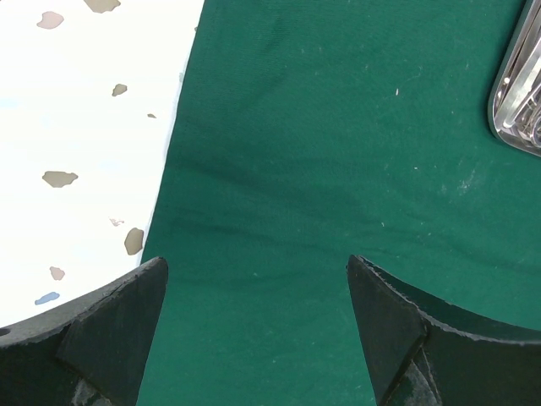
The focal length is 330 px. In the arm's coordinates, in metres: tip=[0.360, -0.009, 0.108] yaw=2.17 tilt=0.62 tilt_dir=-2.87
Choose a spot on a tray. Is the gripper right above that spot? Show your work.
Tray: at (516, 93)
Spot straight below the gripper: (233, 207)
Gap right in the picture ≈ 0.229 m
Gap up in the picture ≈ 0.083 m
Picture right, in the arm's axes = (cos(yaw), sin(yaw)) = (cos(2.17), sin(2.17)) = (-0.564, 0.826)
Picture up, in the arm's axes = (-sin(yaw), cos(yaw)) = (-0.826, -0.564)
Move = gap right × picture right + gap up × picture up = 0.229 × (-0.564, 0.826) + 0.083 × (-0.826, -0.564) = (-0.198, 0.142) m
Goal = tip + move = (0.360, -0.009) + (-0.198, 0.142) = (0.162, 0.133) m
Length of the move = √((-0.198)² + 0.142²) = 0.244 m
Lined up (within 0.02 m)? 0.244 ≥ 0.02, so no
